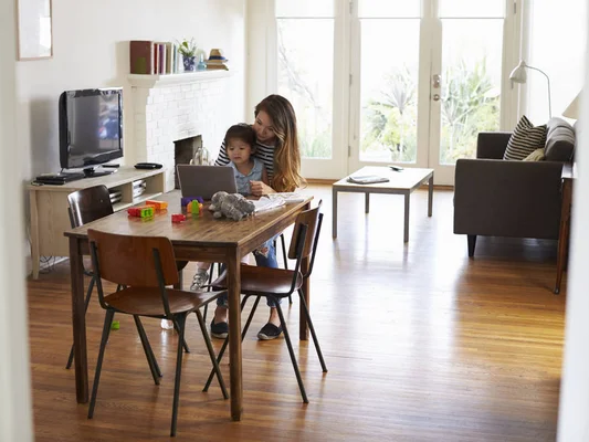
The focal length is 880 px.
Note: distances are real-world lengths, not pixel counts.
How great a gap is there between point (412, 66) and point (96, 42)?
4.44 metres

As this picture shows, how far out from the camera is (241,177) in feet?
15.5

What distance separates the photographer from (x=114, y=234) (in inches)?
131

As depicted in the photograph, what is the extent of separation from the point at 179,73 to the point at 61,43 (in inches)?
75.4

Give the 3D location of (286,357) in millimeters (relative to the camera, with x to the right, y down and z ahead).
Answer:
(-38, 674, 4355)

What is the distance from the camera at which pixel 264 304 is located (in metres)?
5.35

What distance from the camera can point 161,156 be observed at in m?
8.06

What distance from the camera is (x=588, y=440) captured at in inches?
48.2

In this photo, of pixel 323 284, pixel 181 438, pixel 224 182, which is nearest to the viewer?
pixel 181 438

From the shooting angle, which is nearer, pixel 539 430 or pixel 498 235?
pixel 539 430

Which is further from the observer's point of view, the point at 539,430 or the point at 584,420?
the point at 539,430

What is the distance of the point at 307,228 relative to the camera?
12.5 feet

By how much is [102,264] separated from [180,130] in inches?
206

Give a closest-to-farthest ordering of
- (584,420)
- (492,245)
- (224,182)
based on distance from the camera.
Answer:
(584,420) < (224,182) < (492,245)

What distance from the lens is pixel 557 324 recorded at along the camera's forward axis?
16.3 ft

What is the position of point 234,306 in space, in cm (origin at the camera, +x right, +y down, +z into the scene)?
(-23, 34, 345)

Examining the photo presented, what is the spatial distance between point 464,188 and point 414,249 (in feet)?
2.34

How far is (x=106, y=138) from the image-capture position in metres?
6.67

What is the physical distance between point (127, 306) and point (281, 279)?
2.66 feet

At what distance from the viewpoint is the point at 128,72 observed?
7505 mm

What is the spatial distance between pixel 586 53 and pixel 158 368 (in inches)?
126

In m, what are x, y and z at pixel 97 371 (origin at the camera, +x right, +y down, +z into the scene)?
(-0.80, 0.62, 3.60)

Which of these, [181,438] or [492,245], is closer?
[181,438]
